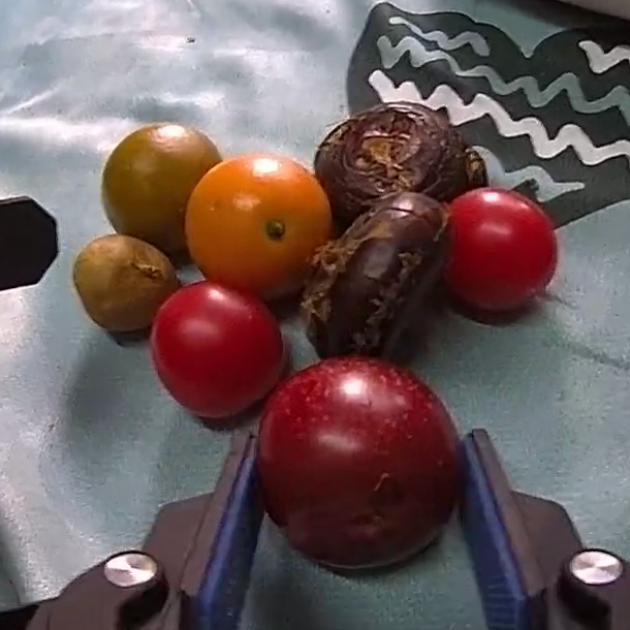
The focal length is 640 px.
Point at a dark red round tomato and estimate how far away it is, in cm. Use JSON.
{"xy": [502, 260], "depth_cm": 14.2}
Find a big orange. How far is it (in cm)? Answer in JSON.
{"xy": [260, 214], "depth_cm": 14.6}
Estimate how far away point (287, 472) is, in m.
0.104
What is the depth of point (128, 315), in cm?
15.8
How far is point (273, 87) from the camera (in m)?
0.238
